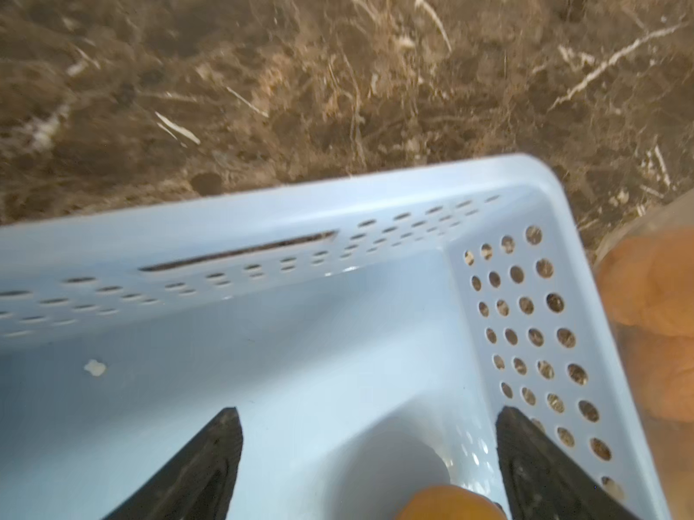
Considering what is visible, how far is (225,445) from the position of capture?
0.088 m

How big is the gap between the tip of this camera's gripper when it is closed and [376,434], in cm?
7.7

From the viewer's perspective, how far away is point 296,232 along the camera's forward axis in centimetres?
9.8

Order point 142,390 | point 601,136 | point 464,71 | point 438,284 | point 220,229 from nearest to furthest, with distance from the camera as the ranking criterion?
1. point 220,229
2. point 142,390
3. point 438,284
4. point 464,71
5. point 601,136

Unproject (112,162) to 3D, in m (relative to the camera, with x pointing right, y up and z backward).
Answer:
(-0.121, 0.048, -0.162)

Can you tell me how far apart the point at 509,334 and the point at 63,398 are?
0.692 ft

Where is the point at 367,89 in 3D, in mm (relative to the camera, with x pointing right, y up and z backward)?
(15, 111, -203)

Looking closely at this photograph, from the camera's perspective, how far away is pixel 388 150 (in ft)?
0.647

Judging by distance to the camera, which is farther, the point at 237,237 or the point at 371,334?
the point at 371,334

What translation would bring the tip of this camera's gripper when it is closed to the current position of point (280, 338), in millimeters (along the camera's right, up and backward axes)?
(-42, 11, -64)

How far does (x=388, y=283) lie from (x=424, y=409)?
0.235 ft

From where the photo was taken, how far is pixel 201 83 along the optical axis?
0.180m

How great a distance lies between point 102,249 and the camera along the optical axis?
0.081 meters

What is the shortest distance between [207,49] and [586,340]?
0.811 feet

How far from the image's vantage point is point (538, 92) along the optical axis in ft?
0.782

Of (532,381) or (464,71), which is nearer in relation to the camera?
(532,381)

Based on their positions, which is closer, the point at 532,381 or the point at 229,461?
the point at 229,461

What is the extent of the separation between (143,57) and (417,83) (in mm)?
172

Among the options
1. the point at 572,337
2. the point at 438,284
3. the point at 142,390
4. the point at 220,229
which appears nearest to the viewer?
the point at 220,229

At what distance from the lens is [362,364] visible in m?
0.165

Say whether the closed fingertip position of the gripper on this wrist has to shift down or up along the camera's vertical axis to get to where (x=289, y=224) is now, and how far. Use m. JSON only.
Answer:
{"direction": "up", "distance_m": 0.061}

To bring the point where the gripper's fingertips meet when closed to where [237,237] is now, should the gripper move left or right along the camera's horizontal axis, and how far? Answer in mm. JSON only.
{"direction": "left", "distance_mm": 40}

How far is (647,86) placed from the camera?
0.272m

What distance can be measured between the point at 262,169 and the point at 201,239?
0.330 ft

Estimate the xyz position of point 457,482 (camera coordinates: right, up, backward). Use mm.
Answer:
(64, -120, -164)

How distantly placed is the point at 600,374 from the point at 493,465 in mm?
95

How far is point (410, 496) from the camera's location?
158 mm
